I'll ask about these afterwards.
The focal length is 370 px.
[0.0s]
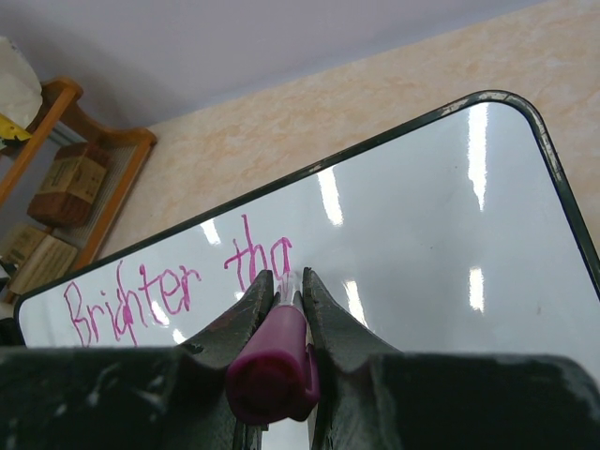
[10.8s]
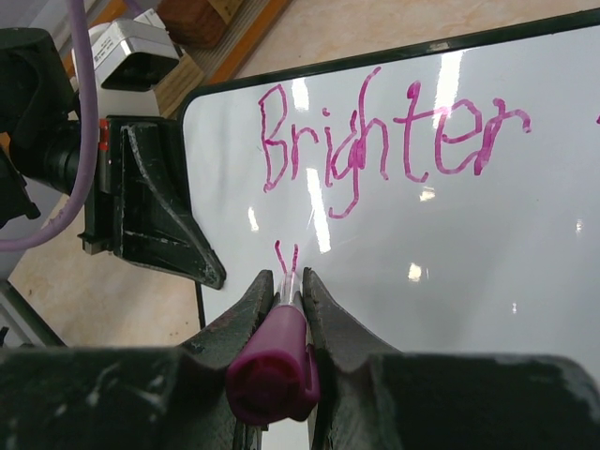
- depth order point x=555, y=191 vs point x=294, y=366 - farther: Point x=555, y=191
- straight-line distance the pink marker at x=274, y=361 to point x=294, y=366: 0.4 cm
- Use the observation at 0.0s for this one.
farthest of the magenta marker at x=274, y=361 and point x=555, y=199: Point x=555, y=199
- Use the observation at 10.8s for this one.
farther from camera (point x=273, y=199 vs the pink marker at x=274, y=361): Point x=273, y=199
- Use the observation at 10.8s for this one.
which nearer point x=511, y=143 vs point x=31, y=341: Point x=511, y=143
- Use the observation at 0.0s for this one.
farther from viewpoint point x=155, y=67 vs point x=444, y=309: Point x=155, y=67
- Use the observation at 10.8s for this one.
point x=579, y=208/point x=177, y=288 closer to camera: Point x=579, y=208
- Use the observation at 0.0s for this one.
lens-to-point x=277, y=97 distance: 59.6 cm
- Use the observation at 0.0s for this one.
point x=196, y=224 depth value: 24.0 cm
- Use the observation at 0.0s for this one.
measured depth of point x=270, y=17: 52.9 cm
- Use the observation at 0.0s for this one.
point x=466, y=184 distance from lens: 18.1 cm
